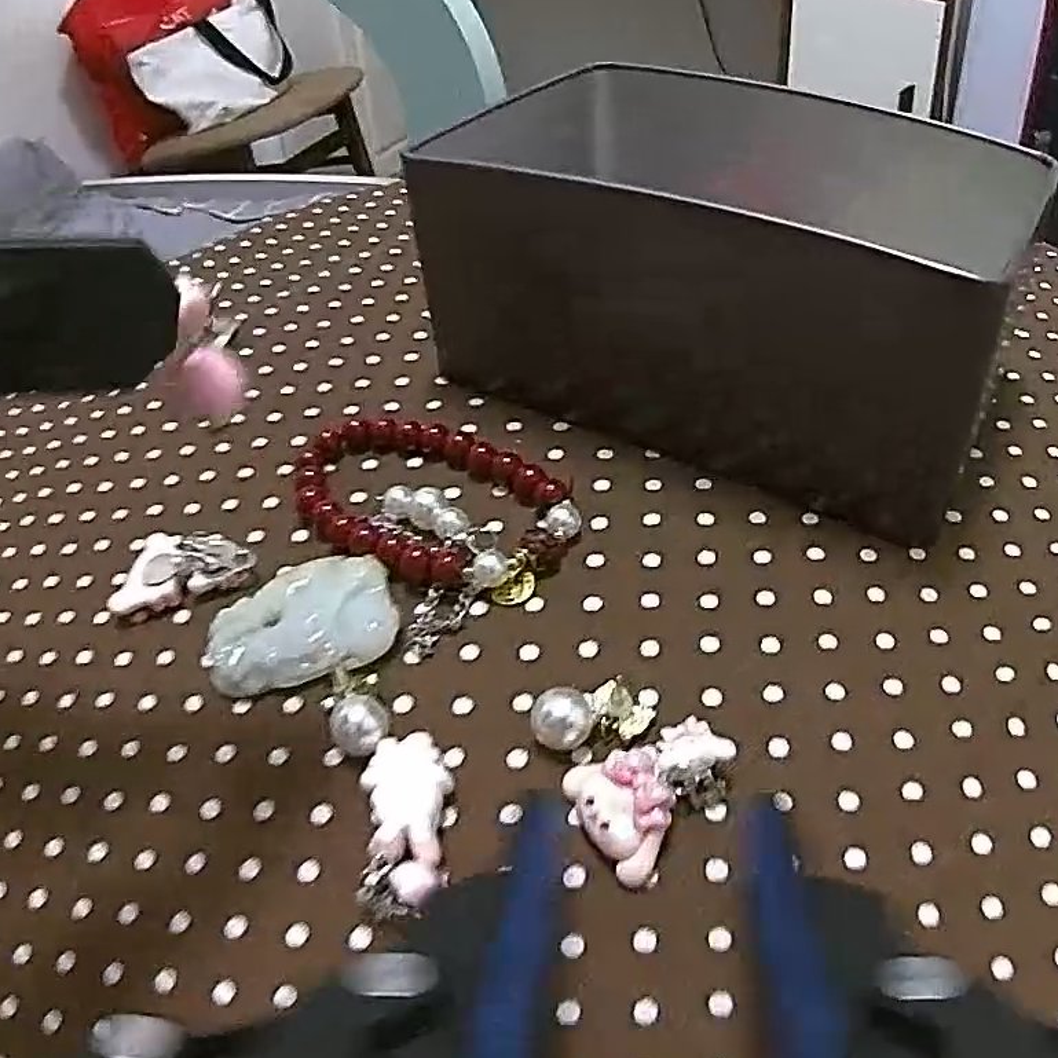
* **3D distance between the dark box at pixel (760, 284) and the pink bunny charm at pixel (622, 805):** 10 cm
